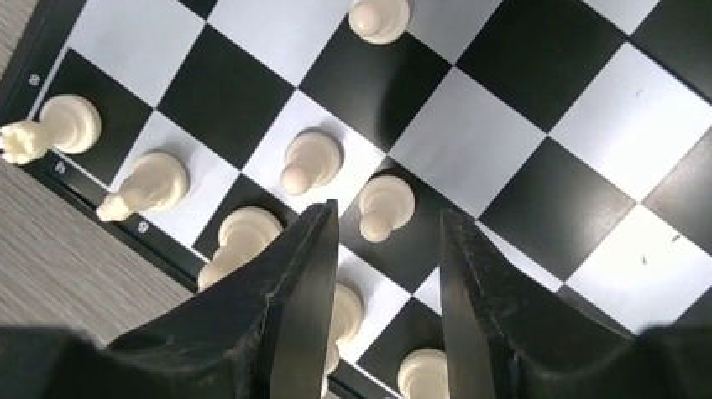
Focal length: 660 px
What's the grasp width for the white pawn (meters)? 0.015
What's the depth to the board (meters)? 0.170
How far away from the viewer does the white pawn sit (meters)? 0.176
